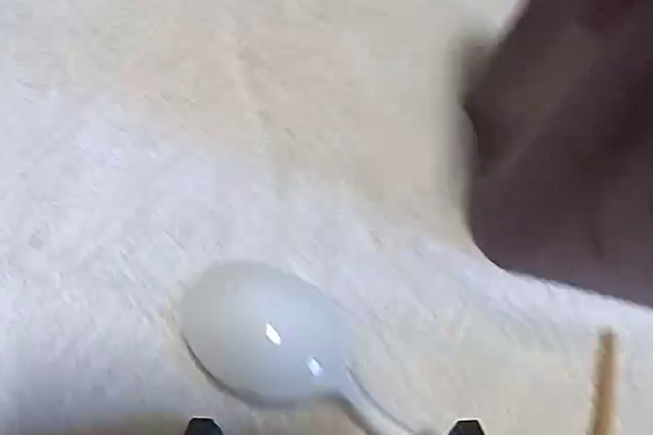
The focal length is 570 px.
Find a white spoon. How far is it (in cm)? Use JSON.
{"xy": [260, 328], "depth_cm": 14.0}
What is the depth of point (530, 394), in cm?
15.5
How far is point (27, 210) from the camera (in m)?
0.134
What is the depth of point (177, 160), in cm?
15.3
